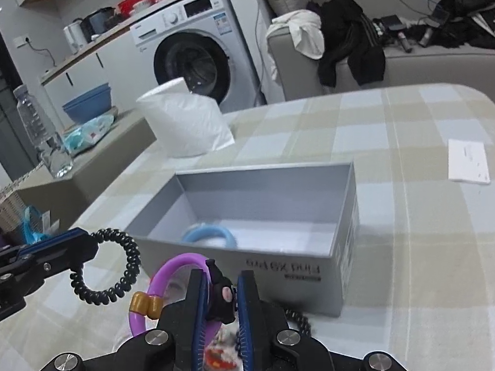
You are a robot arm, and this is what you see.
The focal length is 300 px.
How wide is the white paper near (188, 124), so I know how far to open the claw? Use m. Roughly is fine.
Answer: about 0.12 metres
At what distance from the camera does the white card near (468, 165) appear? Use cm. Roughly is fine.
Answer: about 24 centimetres
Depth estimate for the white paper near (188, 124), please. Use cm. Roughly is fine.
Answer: about 49 centimetres
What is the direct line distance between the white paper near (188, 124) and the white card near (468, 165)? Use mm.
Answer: about 415 millimetres
